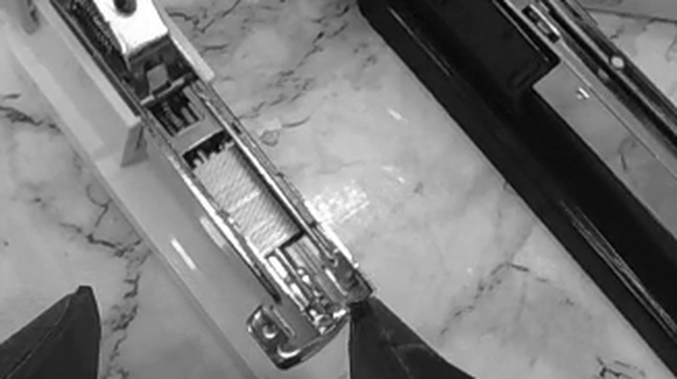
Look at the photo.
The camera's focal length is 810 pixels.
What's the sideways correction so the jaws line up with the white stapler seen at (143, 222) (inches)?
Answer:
0.7 inches left.
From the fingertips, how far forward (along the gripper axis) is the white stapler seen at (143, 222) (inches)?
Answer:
The white stapler seen at (143, 222): 1.1 inches.
